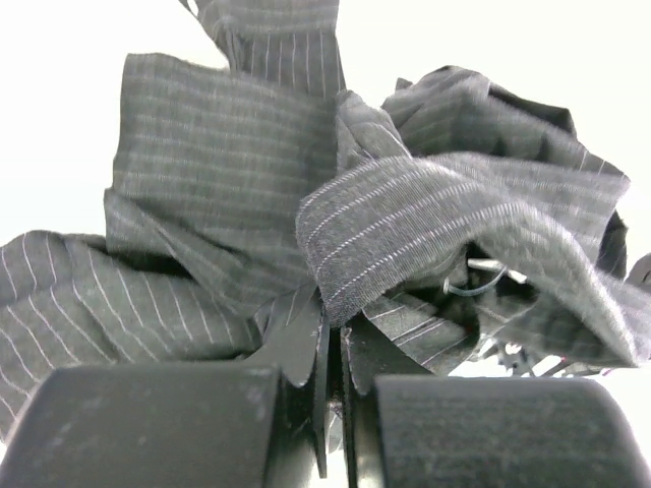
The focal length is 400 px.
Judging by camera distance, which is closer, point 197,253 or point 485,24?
point 197,253

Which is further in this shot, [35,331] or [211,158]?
[211,158]

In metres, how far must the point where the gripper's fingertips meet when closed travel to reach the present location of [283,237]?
0.134

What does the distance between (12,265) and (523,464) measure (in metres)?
0.281

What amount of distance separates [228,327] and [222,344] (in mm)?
12

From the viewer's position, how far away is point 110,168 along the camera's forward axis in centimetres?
27.6

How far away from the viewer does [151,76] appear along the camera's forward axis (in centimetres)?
24.2

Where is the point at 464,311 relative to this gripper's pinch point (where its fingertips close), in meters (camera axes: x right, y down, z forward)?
(0.052, 0.007, 0.007)

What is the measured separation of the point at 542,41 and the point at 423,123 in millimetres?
268

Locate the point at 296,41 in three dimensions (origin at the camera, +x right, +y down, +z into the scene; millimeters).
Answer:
(-25, -151, 294)

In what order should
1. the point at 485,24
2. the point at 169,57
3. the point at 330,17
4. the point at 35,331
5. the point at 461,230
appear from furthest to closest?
the point at 485,24 > the point at 330,17 > the point at 169,57 > the point at 35,331 > the point at 461,230

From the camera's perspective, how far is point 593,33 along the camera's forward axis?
0.476 meters

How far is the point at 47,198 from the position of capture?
261 millimetres

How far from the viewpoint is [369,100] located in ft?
1.167

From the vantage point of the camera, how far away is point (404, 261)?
9.8 centimetres

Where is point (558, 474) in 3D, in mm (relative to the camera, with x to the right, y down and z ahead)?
(17, 17, 29)

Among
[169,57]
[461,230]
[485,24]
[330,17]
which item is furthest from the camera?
[485,24]

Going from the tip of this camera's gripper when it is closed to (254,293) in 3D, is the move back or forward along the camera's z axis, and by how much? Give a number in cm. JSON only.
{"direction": "forward", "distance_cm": 11.8}

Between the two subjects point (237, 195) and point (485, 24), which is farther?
point (485, 24)

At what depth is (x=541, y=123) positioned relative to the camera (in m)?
0.276

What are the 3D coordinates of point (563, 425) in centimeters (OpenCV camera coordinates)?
(1.8, 1.4, 3.1)

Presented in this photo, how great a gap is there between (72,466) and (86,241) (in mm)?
263

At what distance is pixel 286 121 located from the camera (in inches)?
10.96

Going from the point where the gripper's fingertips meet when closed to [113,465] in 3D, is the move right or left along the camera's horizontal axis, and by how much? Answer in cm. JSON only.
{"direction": "left", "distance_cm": 1.7}

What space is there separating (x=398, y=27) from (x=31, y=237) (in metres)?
0.343

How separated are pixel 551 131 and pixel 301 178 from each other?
17.8 centimetres

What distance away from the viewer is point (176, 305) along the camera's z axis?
0.242 m
